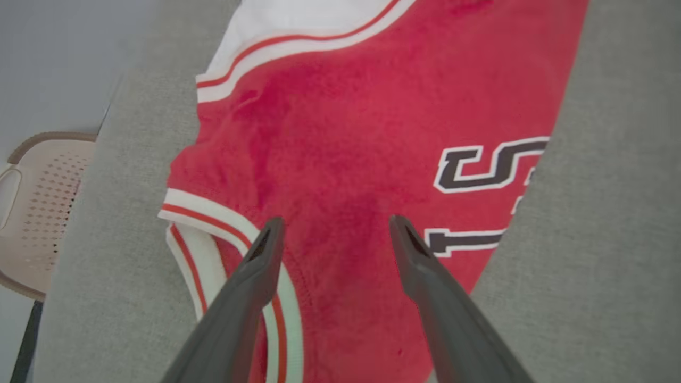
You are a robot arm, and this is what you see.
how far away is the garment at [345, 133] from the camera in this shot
17.7 cm.
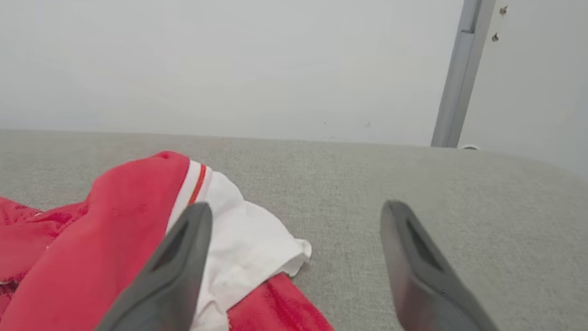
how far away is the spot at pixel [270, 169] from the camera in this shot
36.9 cm.
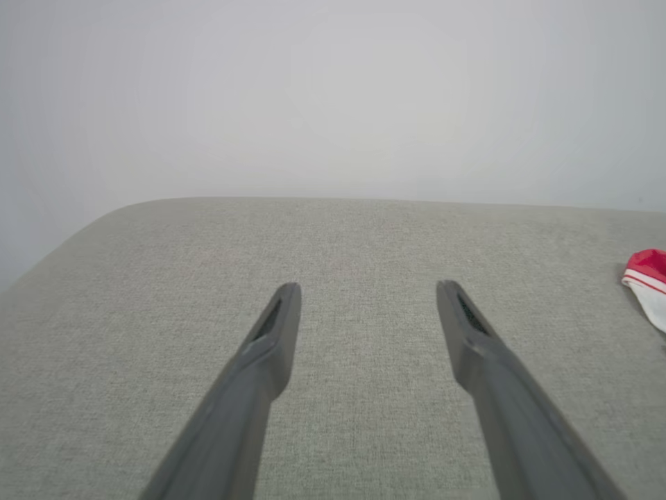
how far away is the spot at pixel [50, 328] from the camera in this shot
28.1 cm.
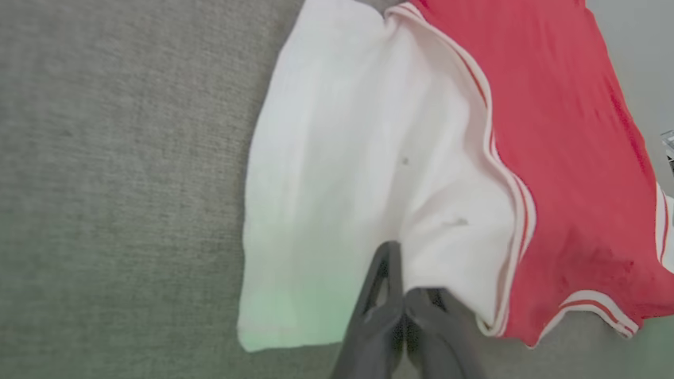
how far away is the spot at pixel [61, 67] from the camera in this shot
12.9 cm.
